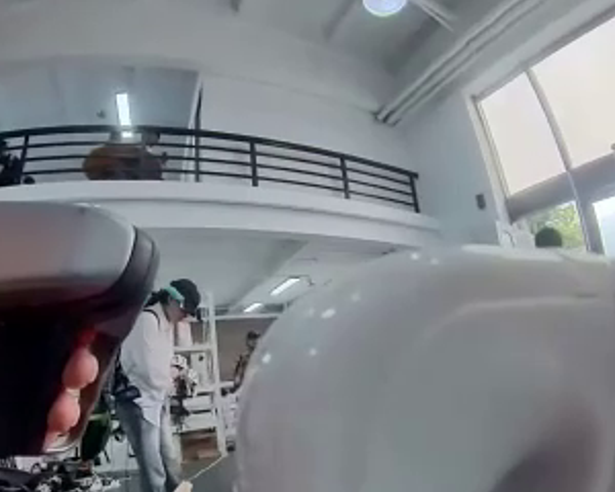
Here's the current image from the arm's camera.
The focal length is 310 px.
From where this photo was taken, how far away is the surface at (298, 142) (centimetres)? approx. 354.8 cm
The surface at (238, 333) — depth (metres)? approx. 4.601 m
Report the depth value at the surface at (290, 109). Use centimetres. approx. 368.1 cm
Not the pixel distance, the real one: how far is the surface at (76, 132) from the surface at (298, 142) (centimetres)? approx. 228.7 cm
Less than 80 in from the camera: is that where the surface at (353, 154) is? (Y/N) N
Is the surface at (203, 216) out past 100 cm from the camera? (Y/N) Y
